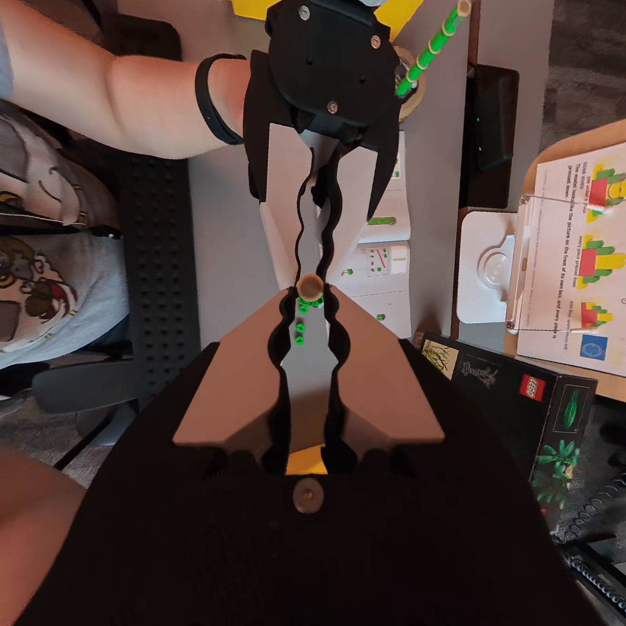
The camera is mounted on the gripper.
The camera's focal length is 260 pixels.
- Is it the case that the point at 608,410 lies farther from the camera than the point at 141,291? Reply YES or NO.
= YES.
- How much is the distance from the point at 65,247 to the point at 360,489 in cm? Number only.
= 47.6
- Please tell me whether the point at 442,353 or the point at 65,247 is farther from the camera.
= point at 442,353
- How far are the point at 74,197 and the point at 141,291 from each other in cm? Number only.
= 15.2
- distance camera the point at 360,489
In cm, please. Number only.
= 5.1
- is the camera less than 4 cm away from the point at 258,410
Reply YES or NO.
= NO.
